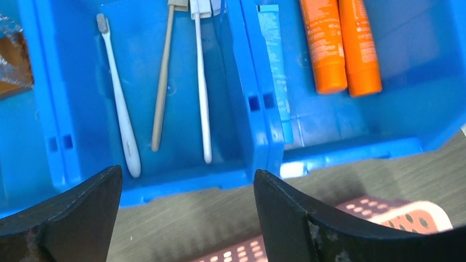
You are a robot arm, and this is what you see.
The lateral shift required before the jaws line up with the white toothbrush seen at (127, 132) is 2.7 inches to the left.
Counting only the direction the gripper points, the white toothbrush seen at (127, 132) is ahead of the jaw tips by 4.9 inches.
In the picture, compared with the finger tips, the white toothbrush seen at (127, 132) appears higher.
